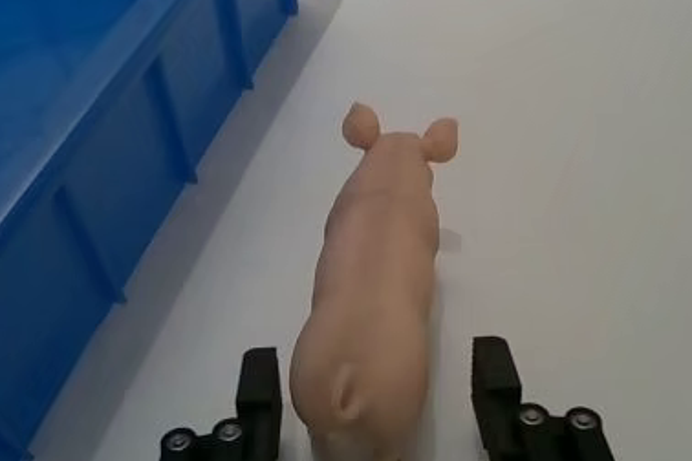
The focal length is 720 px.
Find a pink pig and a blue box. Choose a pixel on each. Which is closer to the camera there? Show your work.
Pink pig: at (378, 297), depth ≈ 15.3 cm
Blue box: at (213, 22), depth ≈ 22.2 cm
Compare the depths: 15.3 < 22.2
Closer to the camera: pink pig
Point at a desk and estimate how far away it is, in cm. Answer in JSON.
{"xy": [687, 112], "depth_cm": 26.1}
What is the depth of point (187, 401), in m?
0.19
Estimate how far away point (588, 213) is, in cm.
23.2
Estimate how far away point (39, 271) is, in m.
0.17
